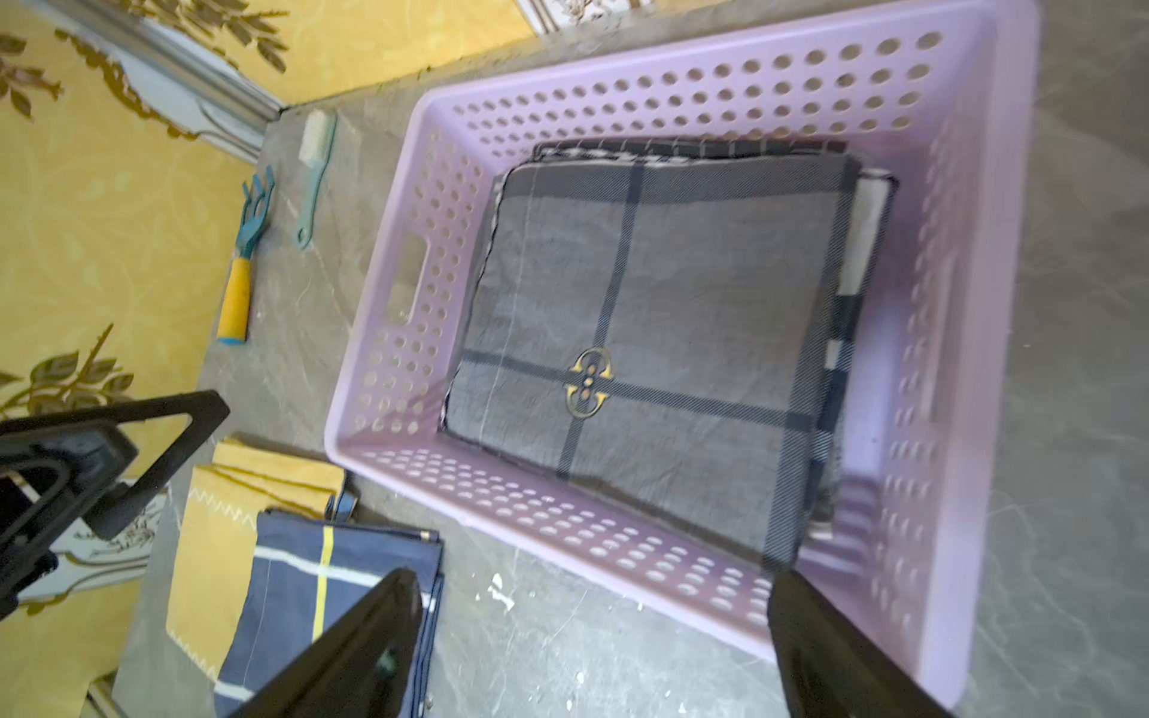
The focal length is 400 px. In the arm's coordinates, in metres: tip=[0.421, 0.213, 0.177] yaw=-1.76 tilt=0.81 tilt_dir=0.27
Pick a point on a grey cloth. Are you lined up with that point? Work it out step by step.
Grey cloth: pixel (660, 273)
Where the gripper would land if lowered vertically: (688, 527)
Error right in the image ≈ -0.011 m
Error up in the image ≈ 0.131 m
Image right, in the arm's axes = (cos(yaw), sin(yaw)) = (cos(-1.76), sin(-1.76)) = (-0.188, -0.982)
Image up, in the arm's axes = (-sin(yaw), cos(yaw)) = (0.982, -0.188)
Move = error right · image right + error up · image up = -0.011 · (-0.188, -0.982) + 0.131 · (0.982, -0.188) = (0.131, -0.014) m
Target = tip + move = (0.421, 0.213) + (0.131, -0.014) = (0.552, 0.199) m
Length of the move = √(0.131² + (-0.014)²) = 0.132 m
Lined up (within 0.02 m)? 0.132 ≥ 0.02, so no
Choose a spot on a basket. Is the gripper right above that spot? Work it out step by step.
Basket: pixel (907, 78)
Where the gripper would land if lowered vertically: (688, 527)
Error right in the image ≈ 0.115 m
Error up in the image ≈ 0.196 m
Image right, in the arm's axes = (cos(yaw), sin(yaw)) = (cos(-1.76), sin(-1.76)) = (-0.188, -0.982)
Image up, in the arm's axes = (-sin(yaw), cos(yaw)) = (0.982, -0.188)
Move = error right · image right + error up · image up = 0.115 · (-0.188, -0.982) + 0.196 · (0.982, -0.188) = (0.171, -0.150) m
Target = tip + move = (0.421, 0.213) + (0.171, -0.150) = (0.592, 0.063) m
Length of the move = √(0.171² + (-0.150)²) = 0.227 m
Lined up (within 0.02 m)? 0.227 ≥ 0.02, so no
